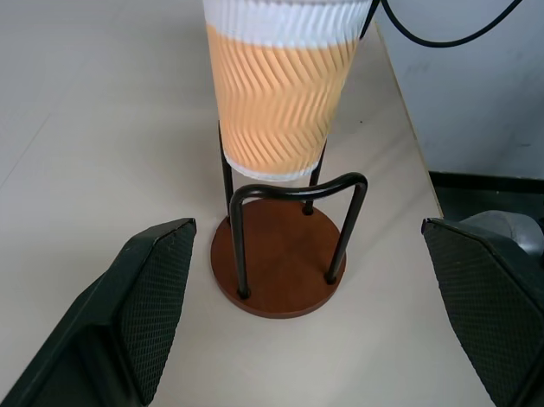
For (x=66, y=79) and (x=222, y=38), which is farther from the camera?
(x=66, y=79)

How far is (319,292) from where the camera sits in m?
0.247

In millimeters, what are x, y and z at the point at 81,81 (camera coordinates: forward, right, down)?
(387, -219, -141)

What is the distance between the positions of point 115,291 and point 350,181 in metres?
0.129

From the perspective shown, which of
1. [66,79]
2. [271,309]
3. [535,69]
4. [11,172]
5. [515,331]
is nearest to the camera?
[515,331]

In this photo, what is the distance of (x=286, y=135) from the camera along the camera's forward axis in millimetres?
169

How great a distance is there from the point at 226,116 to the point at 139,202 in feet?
0.507

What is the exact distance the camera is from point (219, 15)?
0.135 m

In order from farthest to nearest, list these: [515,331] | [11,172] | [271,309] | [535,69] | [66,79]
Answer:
[535,69] > [66,79] > [11,172] > [271,309] > [515,331]

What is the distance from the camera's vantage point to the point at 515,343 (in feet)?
0.211

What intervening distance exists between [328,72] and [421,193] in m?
0.209

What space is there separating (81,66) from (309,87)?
371 millimetres

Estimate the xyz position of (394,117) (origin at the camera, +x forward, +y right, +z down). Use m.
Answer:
(0.377, 0.136, -0.096)

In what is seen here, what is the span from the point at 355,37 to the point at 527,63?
3.356 feet

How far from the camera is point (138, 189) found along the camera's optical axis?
0.300 meters

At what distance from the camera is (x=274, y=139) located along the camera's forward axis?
0.170 metres

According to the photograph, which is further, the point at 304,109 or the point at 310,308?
the point at 310,308

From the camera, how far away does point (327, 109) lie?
167 millimetres

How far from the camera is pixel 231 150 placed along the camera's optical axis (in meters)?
0.189

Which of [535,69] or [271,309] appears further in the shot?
[535,69]

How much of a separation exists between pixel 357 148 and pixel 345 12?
0.226 meters

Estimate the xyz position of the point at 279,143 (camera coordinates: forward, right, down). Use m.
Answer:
(0.172, 0.004, -0.031)

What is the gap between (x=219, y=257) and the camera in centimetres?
26.0
